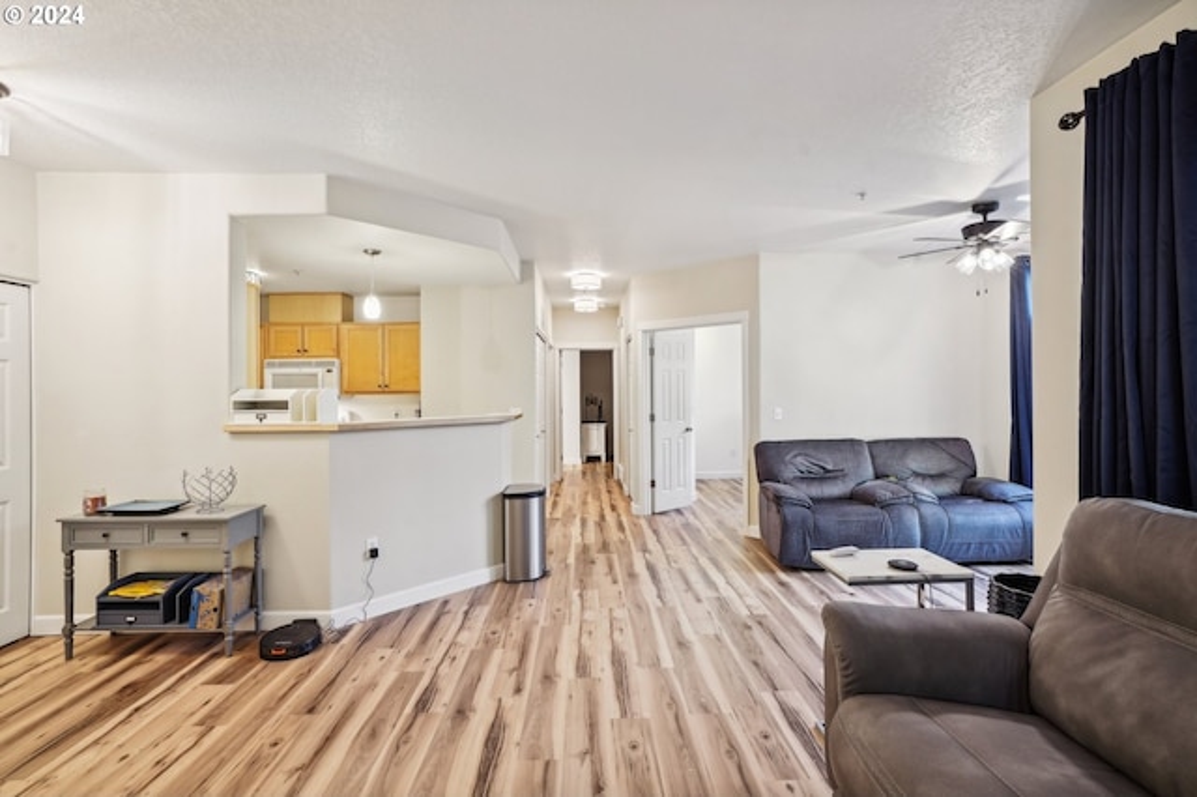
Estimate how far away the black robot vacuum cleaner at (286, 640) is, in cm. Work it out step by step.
Edges: (258, 652), (322, 630)
Real size ~ 35.6 cm
Size in the image = sqrt((322 - 258)**2 + (652 - 630)**2) = 68 px
Focal length ~ 550 px
Depth = focal length * real size / size in the image = 550 * 35.6 / 68 = 287.9 cm
